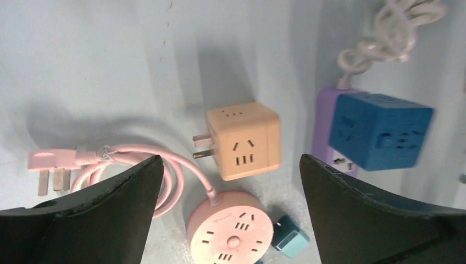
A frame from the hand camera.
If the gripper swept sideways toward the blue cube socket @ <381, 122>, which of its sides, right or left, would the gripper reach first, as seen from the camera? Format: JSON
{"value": "left"}

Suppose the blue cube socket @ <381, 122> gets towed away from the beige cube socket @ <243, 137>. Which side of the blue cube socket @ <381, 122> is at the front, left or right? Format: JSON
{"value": "right"}

